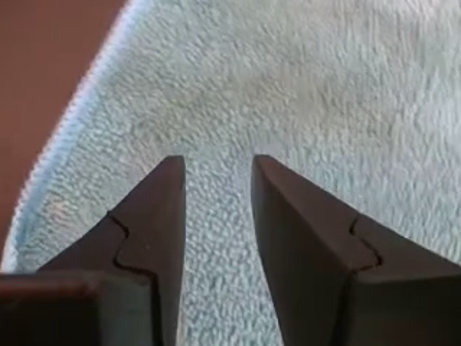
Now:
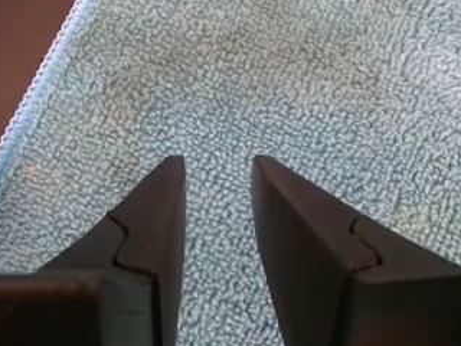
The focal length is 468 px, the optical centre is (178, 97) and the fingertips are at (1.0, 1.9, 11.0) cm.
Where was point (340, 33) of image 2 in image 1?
[357, 83]
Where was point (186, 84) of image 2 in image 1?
[211, 127]
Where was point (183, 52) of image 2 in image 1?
[209, 96]
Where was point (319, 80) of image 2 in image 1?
[336, 126]
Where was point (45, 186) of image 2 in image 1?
[72, 223]
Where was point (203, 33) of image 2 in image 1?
[229, 79]
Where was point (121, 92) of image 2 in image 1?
[149, 134]
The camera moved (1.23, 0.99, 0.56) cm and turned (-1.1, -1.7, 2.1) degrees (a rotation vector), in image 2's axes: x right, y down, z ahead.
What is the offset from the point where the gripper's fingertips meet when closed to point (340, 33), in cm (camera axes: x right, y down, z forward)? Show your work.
In image 1: (357, 83)
Lens distortion: small
Without the rotation = (357, 83) rotated by (1.1, 1.7, -2.1) degrees = (372, 67)
Shift in y = 67 - 33 = 34 px
Pixels from centre = 67 - 97 = -30 px
Depth = (focal length · move down - pixels from centre · move ahead) / shift = (468 · 0.99 - (-30) · 0.56) / 34 = (463.32 - (-16.8)) / 34 = 480.12 / 34 = 14.1 cm
Right of the camera = (x - centre x) · depth / focal length = (340 - 178) · 14.1 / 468 = 4.9 cm
Down from the camera = (y - centre y) · depth / focal length = (33 - 97) · 14.1 / 468 = -1.9 cm
From the fingertips = (right, down, depth) - fingertips = (4.9, -1.9, 14.1) - (1.0, 1.9, 11.0) = (3.9, -3.8, 3.1) cm
Between the fingers? no
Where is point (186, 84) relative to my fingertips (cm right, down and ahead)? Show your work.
In image 1: (211, 127)
Lens distortion: small
Without the rotation = (211, 127) rotated by (1.1, 1.7, -2.1) degrees = (226, 117)
Shift in x = 226 - 186 = 40 px
Pixels from centre = 226 - 178 = 48 px
Depth = (focal length · move right - pixels from centre · move ahead) / shift = (468 · 1.23 - 48 · 0.56) / 40 = (575.64 - 26.88) / 40 = 548.76 / 40 = 13.7 cm
Right of the camera = (x - centre x) · depth / focal length = (186 - 178) · 13.7 / 468 = 0.2 cm
Down from the camera = (y - centre y) · depth / focal length = (84 - 97) · 13.7 / 468 = -0.4 cm
From the fingertips = (right, down, depth) - fingertips = (0.2, -0.4, 13.7) - (1.0, 1.9, 11.0) = (-0.8, -2.3, 2.7) cm
Between the fingers? no
